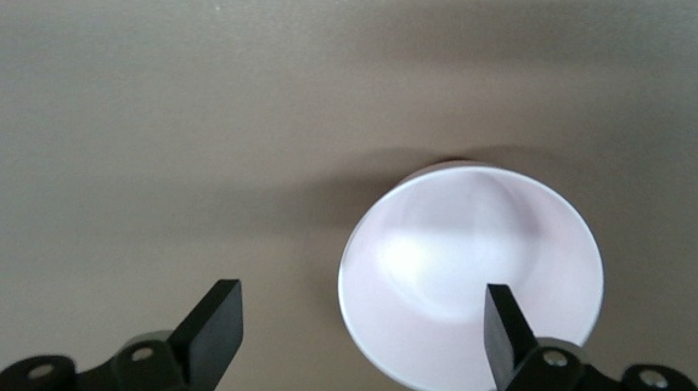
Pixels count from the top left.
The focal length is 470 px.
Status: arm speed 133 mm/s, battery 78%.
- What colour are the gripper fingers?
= Black
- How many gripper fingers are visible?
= There are two gripper fingers visible.
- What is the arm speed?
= 133 mm/s
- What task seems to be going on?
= Grasping a round bowl or cup
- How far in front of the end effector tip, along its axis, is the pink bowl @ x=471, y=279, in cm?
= 8.6
